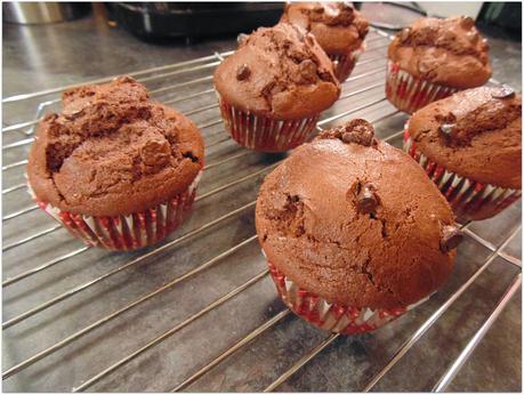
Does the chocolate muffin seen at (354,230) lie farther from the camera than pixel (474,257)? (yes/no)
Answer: No
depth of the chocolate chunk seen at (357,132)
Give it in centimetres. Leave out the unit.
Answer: 20.0
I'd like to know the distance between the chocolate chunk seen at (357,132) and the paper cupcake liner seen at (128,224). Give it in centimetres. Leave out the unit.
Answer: 10.2
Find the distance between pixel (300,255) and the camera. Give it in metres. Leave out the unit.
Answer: 0.185
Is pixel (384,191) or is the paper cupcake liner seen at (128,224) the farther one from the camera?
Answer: paper cupcake liner seen at (128,224)
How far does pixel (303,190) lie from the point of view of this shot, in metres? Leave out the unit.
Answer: 0.189
